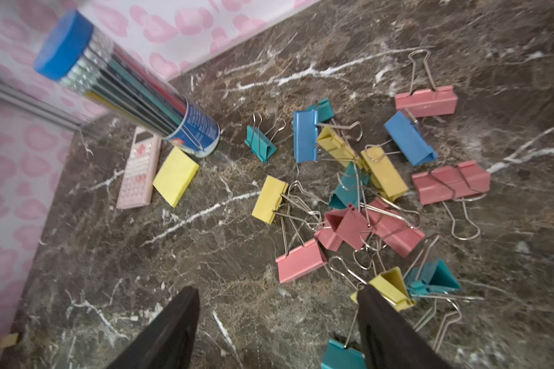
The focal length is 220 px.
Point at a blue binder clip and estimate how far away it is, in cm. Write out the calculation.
Position in the image: (403, 132)
Edge pixels: (394, 114), (425, 162)
Span in the image = √((425 - 394)² + (162 - 114)²) = 57 px
Actual span ≈ 5.2 cm
Depth = focal length · actual span / span in the image = 220 · 5.2 / 57 = 20.1 cm
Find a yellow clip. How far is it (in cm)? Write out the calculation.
Position in the image: (268, 201)
Edge pixels: (260, 219), (278, 179)
Span in the image = √((278 - 260)² + (219 - 179)²) = 44 px
Actual span ≈ 5.0 cm
Depth = focal length · actual span / span in the image = 220 · 5.0 / 44 = 25.0 cm
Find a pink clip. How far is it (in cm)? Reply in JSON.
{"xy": [448, 183], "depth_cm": 19.1}
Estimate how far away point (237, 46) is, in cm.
42.2
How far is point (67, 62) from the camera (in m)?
0.203
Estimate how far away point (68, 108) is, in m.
0.643
